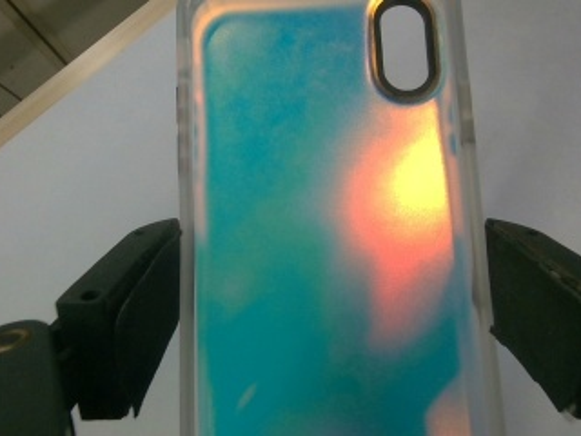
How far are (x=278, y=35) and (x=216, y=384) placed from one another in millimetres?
81

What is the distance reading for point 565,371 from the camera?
64 mm

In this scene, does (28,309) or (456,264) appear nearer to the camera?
(456,264)

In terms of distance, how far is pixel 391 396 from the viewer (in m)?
0.084

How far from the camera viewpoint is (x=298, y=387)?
0.275 ft

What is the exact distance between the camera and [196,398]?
8.3 cm

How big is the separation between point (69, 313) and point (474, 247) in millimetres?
81

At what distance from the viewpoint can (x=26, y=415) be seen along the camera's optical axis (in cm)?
4.7

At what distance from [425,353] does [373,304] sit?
0.60 inches

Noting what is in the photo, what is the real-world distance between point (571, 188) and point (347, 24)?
0.124 meters

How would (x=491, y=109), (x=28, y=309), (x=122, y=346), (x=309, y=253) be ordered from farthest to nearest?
1. (x=28, y=309)
2. (x=491, y=109)
3. (x=309, y=253)
4. (x=122, y=346)

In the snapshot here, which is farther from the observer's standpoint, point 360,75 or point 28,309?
point 28,309

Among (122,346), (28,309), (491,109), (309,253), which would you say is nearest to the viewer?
(122,346)

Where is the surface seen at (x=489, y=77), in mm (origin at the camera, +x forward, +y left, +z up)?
(201, -103, 73)

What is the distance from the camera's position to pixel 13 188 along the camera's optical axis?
0.276 meters

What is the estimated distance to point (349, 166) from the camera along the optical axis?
9.0 centimetres

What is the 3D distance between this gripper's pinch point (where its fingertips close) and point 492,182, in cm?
9.9

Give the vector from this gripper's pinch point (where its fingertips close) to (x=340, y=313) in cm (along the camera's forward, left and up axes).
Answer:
(-2.8, -0.1, -1.3)

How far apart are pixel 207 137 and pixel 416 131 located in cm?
4.8

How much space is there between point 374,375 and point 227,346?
32mm

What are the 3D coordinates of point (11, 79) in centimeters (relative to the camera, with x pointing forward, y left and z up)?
(118.3, 83.9, 41.9)

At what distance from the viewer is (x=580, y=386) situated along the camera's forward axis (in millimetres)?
61

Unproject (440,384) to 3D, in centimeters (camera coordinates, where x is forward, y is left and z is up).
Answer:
(8.3, -3.2, -3.5)

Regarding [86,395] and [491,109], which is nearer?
[86,395]

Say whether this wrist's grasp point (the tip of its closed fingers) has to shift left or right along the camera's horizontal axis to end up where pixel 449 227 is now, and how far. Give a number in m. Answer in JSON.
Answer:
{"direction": "right", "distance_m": 0.025}

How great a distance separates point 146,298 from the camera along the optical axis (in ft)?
0.243

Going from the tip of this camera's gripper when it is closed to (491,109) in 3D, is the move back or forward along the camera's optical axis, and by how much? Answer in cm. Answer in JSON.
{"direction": "forward", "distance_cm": 7.7}
